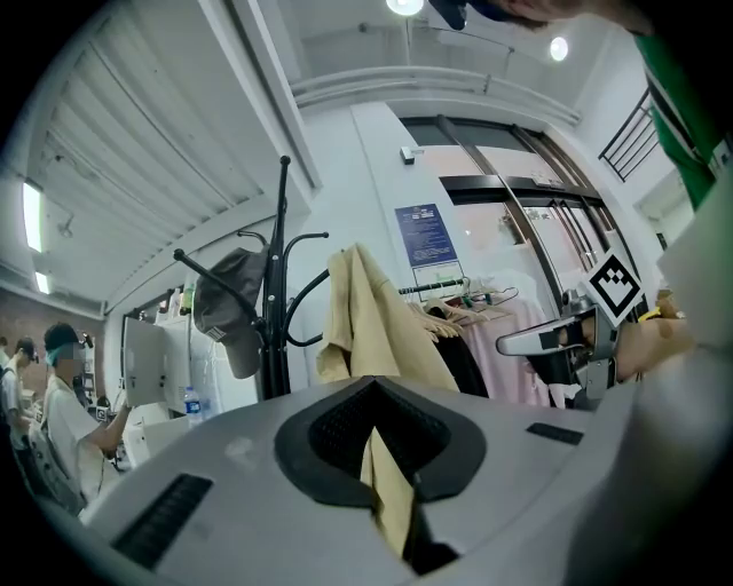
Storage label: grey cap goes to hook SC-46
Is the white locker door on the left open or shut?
The white locker door is open.
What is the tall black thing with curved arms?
A coat stand
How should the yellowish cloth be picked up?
Grip a fold gently and lift slowly
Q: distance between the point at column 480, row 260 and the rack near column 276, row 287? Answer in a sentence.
The 3D distance between the point at column 480, row 260 and the rack near column 276, row 287 comes to 1.519m.
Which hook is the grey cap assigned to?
The grey cap is assigned to hook SC-46.
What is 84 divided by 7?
12
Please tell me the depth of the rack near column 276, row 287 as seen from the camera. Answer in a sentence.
Seen from the camera, the rack near column 276, row 287 lies at a depth of 0.337m.
